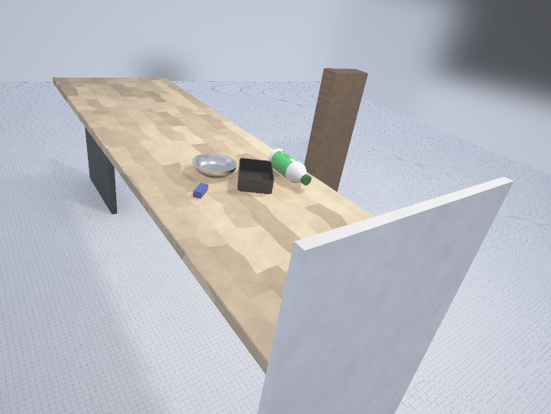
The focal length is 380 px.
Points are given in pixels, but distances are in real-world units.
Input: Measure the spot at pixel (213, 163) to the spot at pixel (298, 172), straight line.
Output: Approx. 10.3 inches.
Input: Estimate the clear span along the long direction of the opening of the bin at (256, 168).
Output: Approx. 5.3 inches.
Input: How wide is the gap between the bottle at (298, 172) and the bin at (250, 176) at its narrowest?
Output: Approx. 0.7 inches.
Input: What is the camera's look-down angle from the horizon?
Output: Approx. 30 deg.
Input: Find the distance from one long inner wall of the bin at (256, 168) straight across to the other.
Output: Approx. 3.7 inches.
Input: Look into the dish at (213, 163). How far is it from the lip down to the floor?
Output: Approx. 1.0 inches.
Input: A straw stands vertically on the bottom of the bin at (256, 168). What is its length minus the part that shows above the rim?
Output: Approx. 1.5 inches.
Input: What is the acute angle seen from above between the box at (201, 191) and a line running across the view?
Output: Approx. 79 deg.
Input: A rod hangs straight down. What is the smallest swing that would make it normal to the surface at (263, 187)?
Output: Approx. 90 deg.
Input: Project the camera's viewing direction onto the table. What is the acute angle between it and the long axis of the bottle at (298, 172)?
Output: Approx. 38 deg.
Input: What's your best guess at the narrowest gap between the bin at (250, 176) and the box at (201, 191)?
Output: Approx. 3.3 inches.
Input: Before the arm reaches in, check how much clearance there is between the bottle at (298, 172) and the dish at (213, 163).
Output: Approx. 4.4 inches.
